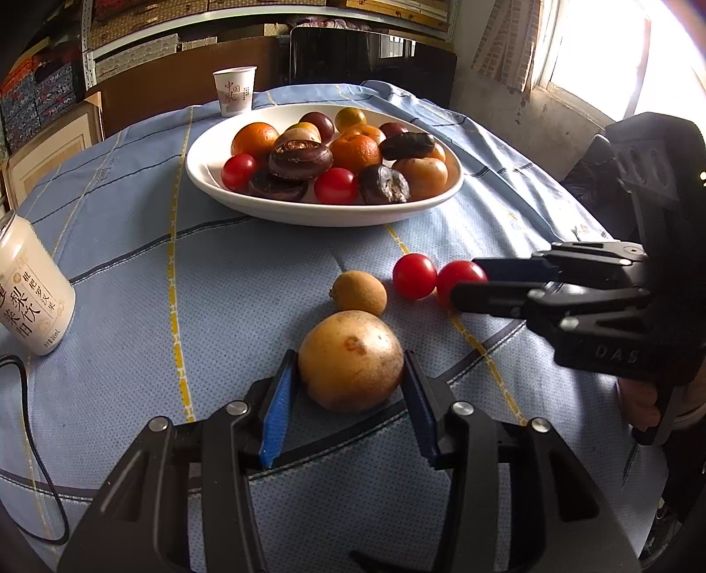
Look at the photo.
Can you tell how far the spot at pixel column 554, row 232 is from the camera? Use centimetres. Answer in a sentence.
The spot at pixel column 554, row 232 sits 23.6 centimetres from the camera.
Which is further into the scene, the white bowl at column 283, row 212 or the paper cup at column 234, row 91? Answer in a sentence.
When the white bowl at column 283, row 212 and the paper cup at column 234, row 91 are compared by camera distance, the farther is the paper cup.
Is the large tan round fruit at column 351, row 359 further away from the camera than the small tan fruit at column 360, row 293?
no
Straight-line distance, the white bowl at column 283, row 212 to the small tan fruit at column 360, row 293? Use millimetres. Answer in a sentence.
The real-world distance between the white bowl at column 283, row 212 and the small tan fruit at column 360, row 293 is approximately 66 millimetres.
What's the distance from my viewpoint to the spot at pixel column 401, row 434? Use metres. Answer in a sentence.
The spot at pixel column 401, row 434 appears at a camera distance of 0.113 metres.
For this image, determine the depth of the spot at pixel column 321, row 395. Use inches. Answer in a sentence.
The z-distance from the camera to the spot at pixel column 321, row 395 is 4.0 inches.
